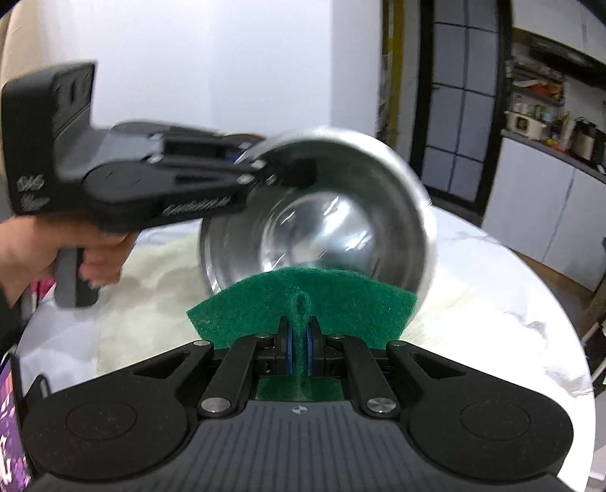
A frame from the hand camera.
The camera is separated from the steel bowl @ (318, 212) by 0.184 m.
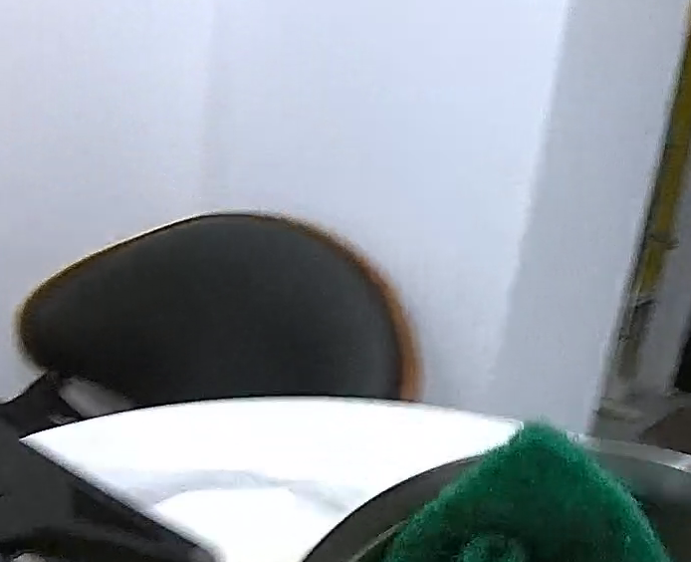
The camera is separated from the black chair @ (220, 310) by 0.671 m.
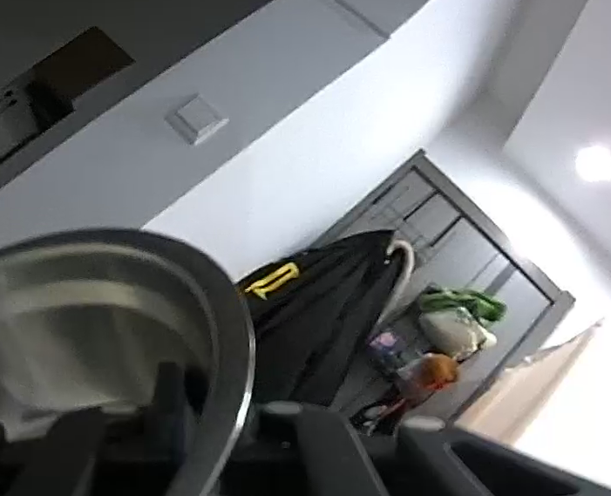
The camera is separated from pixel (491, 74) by 2.143 m.
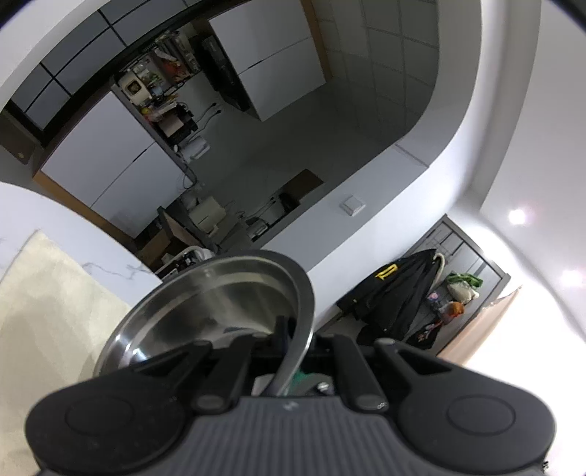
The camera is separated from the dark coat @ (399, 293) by 1.558 m.
